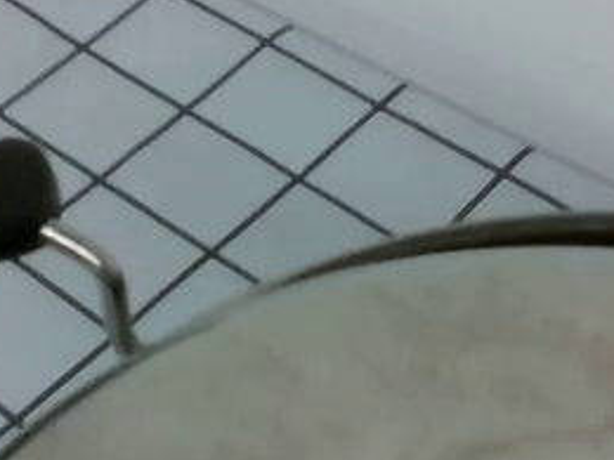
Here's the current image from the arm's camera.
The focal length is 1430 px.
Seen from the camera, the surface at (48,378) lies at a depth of 43.4 centimeters.
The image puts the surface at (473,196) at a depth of 49.5 centimeters.
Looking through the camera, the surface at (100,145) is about 51.5 centimeters away.
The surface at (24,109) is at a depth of 52.8 centimeters.
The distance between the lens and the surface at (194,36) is 55.1 centimeters.
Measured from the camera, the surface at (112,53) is 54.6 centimeters away.
